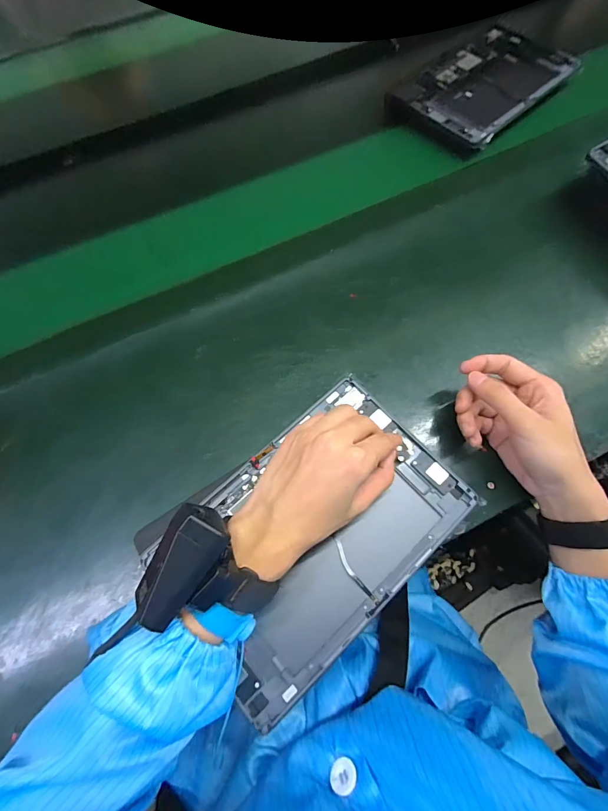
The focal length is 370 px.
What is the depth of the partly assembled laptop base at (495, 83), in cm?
54.6
